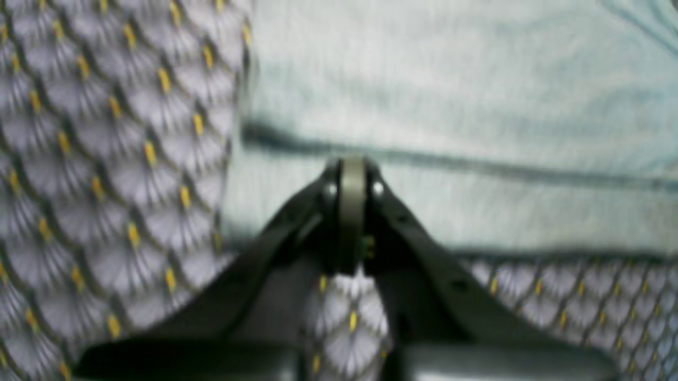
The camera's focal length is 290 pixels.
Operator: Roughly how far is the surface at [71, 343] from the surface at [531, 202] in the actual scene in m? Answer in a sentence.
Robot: The vector from the surface at [71, 343] to the surface at [531, 202] has a length of 0.282 m.
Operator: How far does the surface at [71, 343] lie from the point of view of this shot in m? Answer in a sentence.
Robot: The z-distance from the camera to the surface at [71, 343] is 0.127 m.
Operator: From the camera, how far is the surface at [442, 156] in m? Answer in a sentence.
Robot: From the viewpoint of this photo, the surface at [442, 156] is 0.199 m away.
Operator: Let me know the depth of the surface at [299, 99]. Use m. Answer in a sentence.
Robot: The depth of the surface at [299, 99] is 0.178 m.
